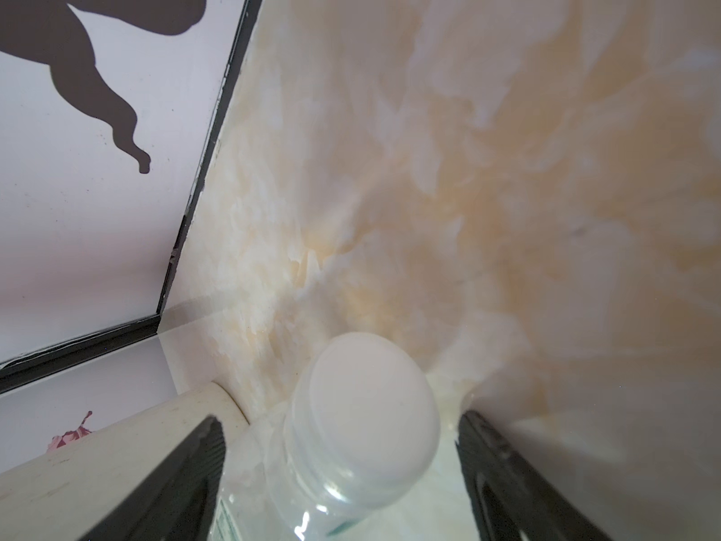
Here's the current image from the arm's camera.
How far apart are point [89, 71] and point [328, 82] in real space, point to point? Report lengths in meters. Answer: About 0.155 meters.
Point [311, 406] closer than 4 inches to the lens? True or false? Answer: True.
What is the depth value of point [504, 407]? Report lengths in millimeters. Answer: About 92 millimeters.
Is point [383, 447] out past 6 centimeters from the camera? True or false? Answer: True.
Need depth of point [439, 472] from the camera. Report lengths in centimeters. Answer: About 11.7 centimeters.
